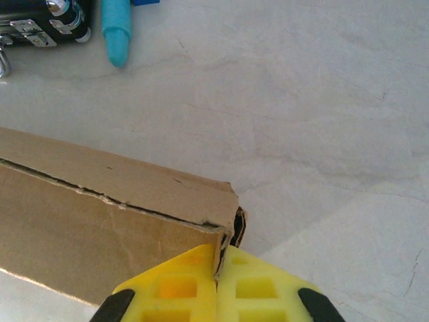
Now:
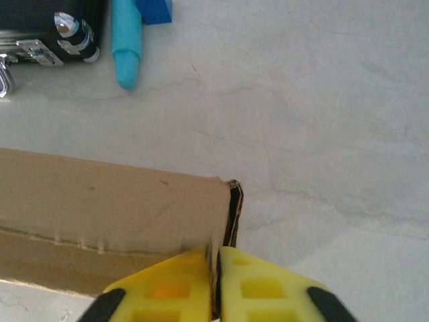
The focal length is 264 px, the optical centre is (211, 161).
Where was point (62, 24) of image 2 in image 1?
[52, 3]
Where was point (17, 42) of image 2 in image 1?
[11, 22]
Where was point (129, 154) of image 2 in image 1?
[122, 128]
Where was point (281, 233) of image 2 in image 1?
[266, 195]
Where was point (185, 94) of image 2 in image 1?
[173, 70]
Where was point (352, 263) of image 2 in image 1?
[334, 220]
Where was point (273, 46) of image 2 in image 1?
[257, 21]
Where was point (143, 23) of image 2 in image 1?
[131, 4]
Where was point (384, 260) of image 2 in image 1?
[363, 216]
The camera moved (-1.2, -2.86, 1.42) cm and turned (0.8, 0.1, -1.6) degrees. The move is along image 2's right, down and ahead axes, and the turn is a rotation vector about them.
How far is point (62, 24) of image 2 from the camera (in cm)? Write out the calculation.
Match in image 1: (52, 3)
Lens distortion: small
Corrected for the turn = (52, 3) rotated by (-0.8, -0.1, 1.6) degrees = (57, 3)
Parallax in y = 3 - 24 = -21 px
Pixels from centre = 3 - 161 = -158 px
Depth = (focal length * move down - pixels from centre * move ahead) / parallax = (264 * (-2.86) - (-158) * 1.42) / (-21) = (-755.04 - (-224.36)) / (-21) = -530.68 / (-21) = 25.3 cm
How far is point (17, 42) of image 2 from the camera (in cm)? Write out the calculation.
Match in image 1: (11, 22)
Lens distortion: small
Corrected for the turn = (11, 22) rotated by (-0.8, -0.1, 1.6) degrees = (16, 21)
Parallax in y = 21 - 42 = -21 px
Pixels from centre = 21 - 161 = -140 px
Depth = (focal length * move down - pixels from centre * move ahead) / parallax = (264 * (-2.86) - (-140) * 1.42) / (-21) = (-755.04 - (-198.8)) / (-21) = -556.24 / (-21) = 26.5 cm
